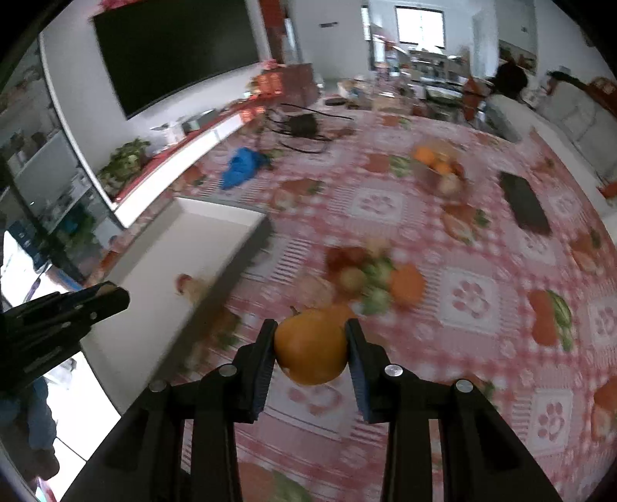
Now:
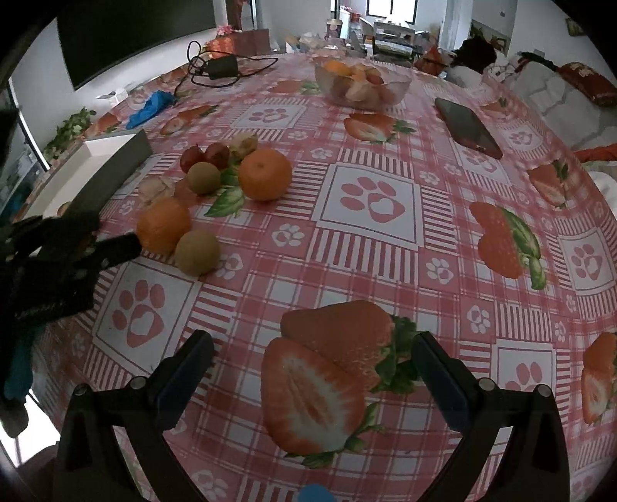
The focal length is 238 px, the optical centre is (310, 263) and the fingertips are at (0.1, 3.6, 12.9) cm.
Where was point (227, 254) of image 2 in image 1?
[387, 347]
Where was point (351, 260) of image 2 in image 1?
[461, 348]
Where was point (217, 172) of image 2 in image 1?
[364, 276]
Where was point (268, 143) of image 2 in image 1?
[390, 241]
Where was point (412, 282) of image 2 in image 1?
[493, 358]
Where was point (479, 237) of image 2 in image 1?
[532, 320]
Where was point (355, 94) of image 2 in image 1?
[447, 190]
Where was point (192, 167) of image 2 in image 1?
[344, 271]
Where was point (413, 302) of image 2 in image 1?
[493, 371]
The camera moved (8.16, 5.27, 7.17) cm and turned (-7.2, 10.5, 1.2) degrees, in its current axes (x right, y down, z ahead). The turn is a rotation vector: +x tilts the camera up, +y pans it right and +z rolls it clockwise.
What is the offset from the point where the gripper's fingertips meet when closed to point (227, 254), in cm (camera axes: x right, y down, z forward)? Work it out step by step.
Match in image 1: (387, 347)
Lens distortion: too large to triangulate
Estimated depth ≈ 13.8 cm
Right of the camera ≈ -5.1 cm
Down from the camera ≈ -0.6 cm
From the fingertips = (right, down, depth) - fingertips = (-5.1, -0.6, 13.8) - (0.1, 3.6, 12.9) = (-5.2, -4.2, 0.9) cm
Between the fingers? no
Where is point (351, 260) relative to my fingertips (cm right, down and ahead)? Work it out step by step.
Match in image 1: (461, 348)
Lens distortion: too large to triangulate
Estimated depth ≈ 13.6 cm
Right of the camera = (x - centre x) × depth / focal length = (351 - 310) × 13.6 / 238 = 2.3 cm
Down from the camera = (y - centre y) × depth / focal length = (260 - 263) × 13.6 / 238 = -0.2 cm
From the fingertips = (right, down, depth) - fingertips = (2.3, -0.2, 13.6) - (0.1, 3.6, 12.9) = (2.2, -3.8, 0.7) cm
Between the fingers? no
